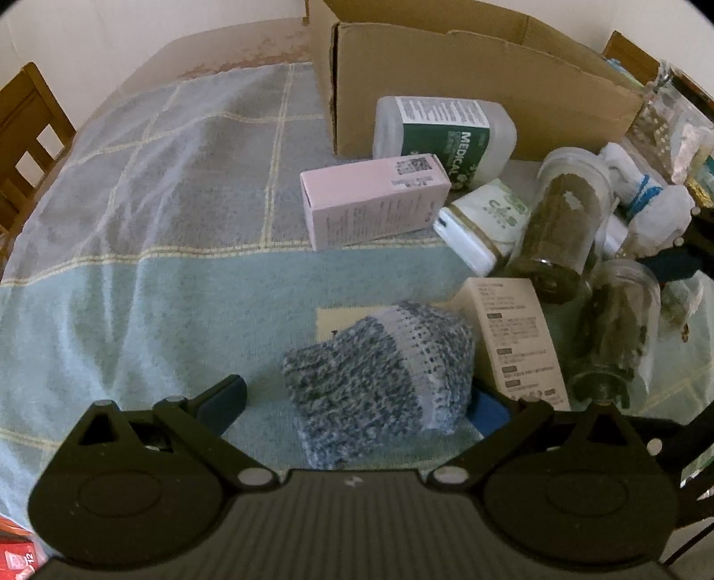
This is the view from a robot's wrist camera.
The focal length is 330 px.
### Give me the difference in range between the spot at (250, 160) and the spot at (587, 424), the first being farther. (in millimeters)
157

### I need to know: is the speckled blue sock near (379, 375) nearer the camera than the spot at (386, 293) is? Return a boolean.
True

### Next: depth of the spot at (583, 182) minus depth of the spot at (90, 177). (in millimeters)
-74

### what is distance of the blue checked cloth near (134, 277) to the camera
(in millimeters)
172

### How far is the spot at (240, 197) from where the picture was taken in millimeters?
206

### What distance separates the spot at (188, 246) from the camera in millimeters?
184

